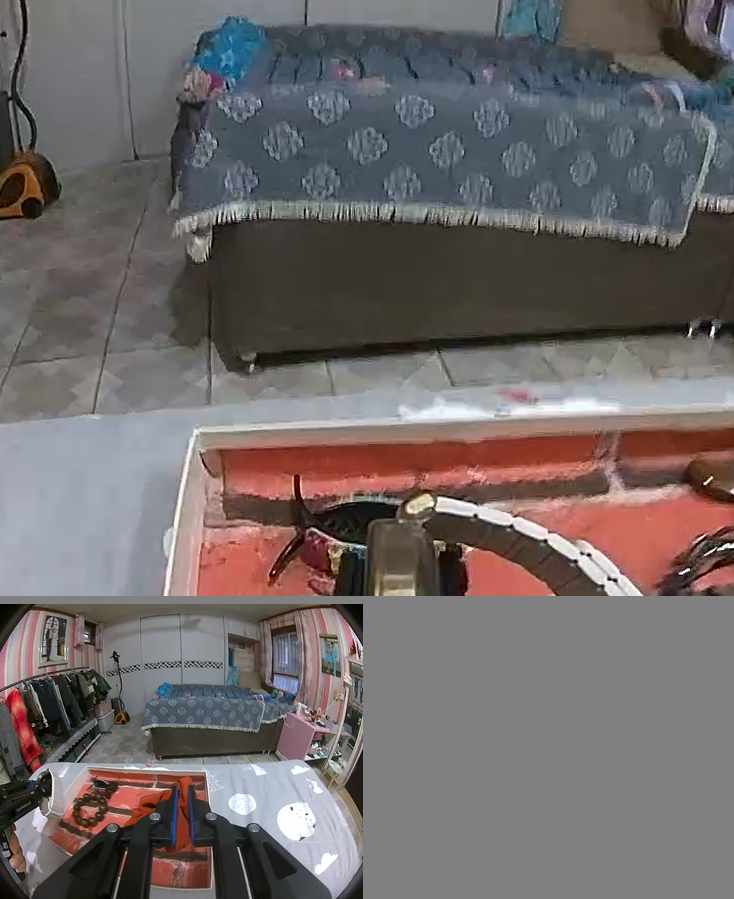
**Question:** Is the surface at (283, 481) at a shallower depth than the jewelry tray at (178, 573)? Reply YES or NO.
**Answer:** NO

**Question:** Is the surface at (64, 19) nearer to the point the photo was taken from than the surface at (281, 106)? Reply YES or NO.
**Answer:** NO

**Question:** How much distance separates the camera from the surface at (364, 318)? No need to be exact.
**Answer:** Approx. 1.6 m

